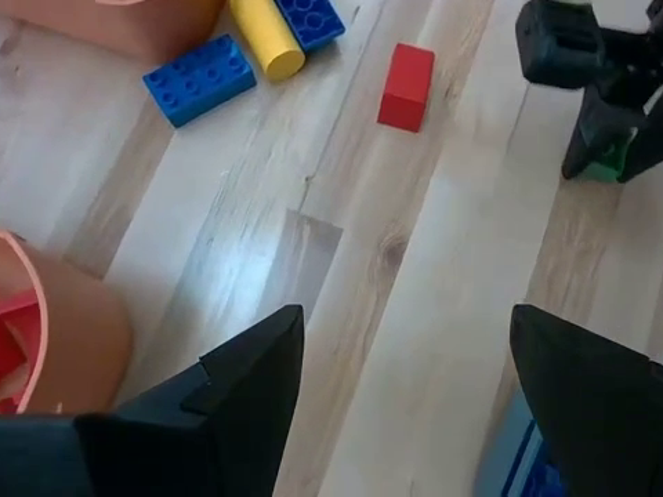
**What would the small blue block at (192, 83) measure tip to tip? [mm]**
63 millimeters

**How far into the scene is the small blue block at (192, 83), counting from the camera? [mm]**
287 millimeters

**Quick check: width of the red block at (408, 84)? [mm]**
29 millimeters

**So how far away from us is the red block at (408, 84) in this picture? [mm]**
300 millimeters

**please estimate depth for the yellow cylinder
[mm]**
287 millimeters

